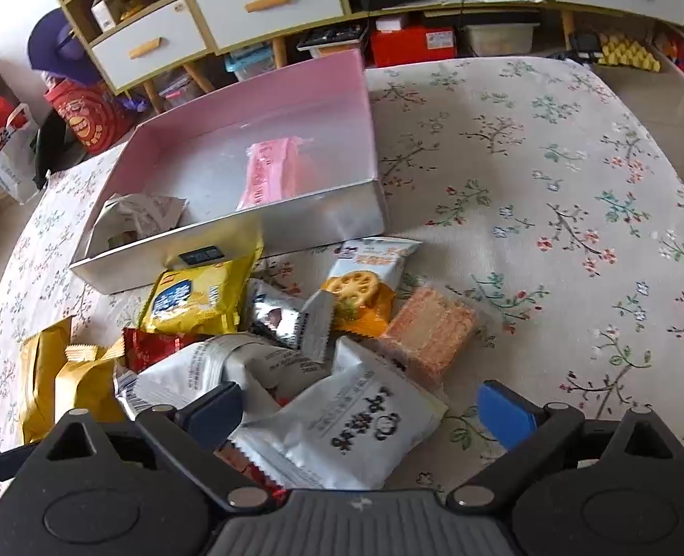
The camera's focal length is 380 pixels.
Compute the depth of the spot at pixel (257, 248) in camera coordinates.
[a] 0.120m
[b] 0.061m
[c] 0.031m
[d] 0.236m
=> d
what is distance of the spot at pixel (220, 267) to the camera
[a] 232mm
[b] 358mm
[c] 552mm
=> a
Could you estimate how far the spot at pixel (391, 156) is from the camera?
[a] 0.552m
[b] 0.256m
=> b
